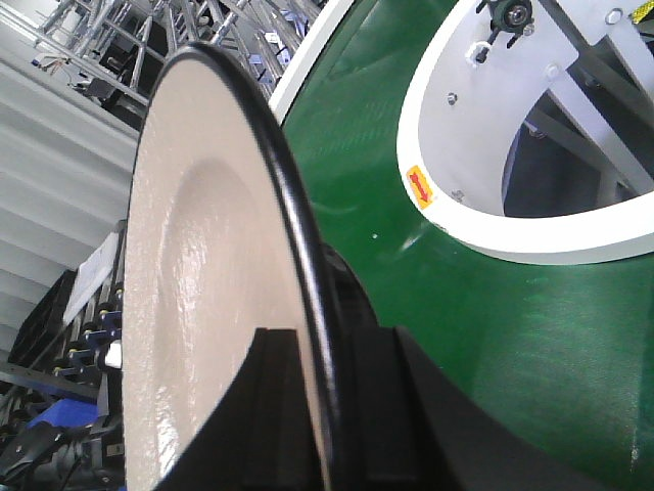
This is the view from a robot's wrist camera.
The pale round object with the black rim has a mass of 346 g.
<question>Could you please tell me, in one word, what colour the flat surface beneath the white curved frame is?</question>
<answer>Green</answer>
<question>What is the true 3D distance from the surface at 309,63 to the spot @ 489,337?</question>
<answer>94.2cm</answer>
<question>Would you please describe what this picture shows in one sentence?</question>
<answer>A large, pale round object with a black rim is seen close up beside a white curved metal frame, with cluttered equipment in the background.</answer>
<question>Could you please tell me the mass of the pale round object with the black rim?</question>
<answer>346 g</answer>
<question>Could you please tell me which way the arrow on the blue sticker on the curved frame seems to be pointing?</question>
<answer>The sticker with the arrow is actually orange and red, not blue.</answer>
